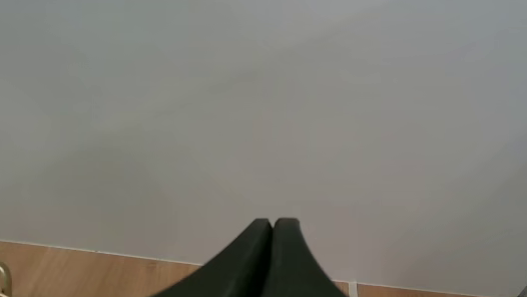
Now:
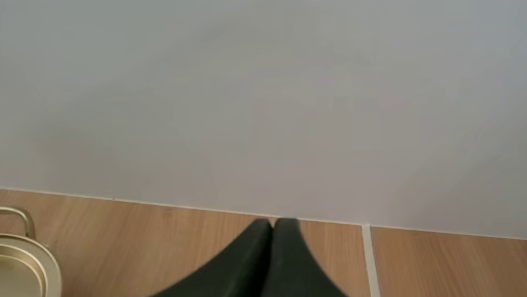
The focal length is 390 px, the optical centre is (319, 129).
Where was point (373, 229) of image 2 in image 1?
[360, 286]
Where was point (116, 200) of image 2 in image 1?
[99, 252]
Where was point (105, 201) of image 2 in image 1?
[88, 253]
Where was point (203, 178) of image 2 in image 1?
[190, 231]
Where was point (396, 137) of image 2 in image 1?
[382, 196]
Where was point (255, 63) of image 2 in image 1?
[247, 122]
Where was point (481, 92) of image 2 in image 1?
[464, 154]
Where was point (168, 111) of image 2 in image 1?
[159, 165]
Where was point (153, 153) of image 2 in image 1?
[141, 205]
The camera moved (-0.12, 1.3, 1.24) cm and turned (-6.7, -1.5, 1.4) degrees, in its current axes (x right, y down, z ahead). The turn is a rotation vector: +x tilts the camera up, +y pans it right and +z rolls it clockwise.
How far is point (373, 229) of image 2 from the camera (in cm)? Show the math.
Same point in image 1: (360, 286)
Lens distortion: small
Corrected for the turn = (360, 286) rotated by (6.7, 1.5, -1.4) degrees = (372, 234)
Disparity in y = 234 - 229 = 5 px, too small to triangulate
Estimated depth ~ 55.8 cm
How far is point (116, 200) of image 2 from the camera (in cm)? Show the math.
Same point in image 1: (99, 252)
Lens distortion: small
Corrected for the turn = (99, 252) rotated by (6.7, 1.5, -1.4) degrees = (121, 207)
Disparity in y = 207 - 200 = 7 px, too small to triangulate
Estimated depth ~ 52.4 cm
